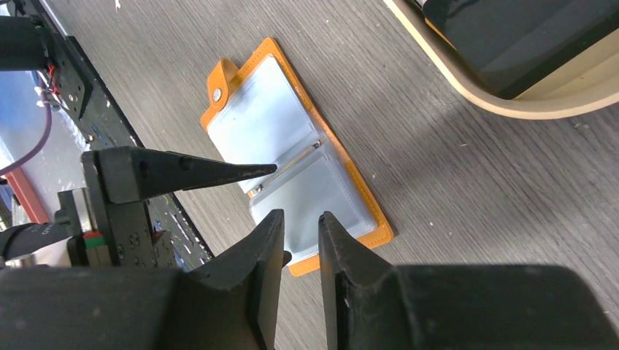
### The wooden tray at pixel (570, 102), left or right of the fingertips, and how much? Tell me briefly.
Just about 9.5 cm right.

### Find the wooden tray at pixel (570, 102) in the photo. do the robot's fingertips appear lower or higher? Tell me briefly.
The robot's fingertips are lower in the photo.

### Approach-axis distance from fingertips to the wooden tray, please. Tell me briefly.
0.8 cm ahead.

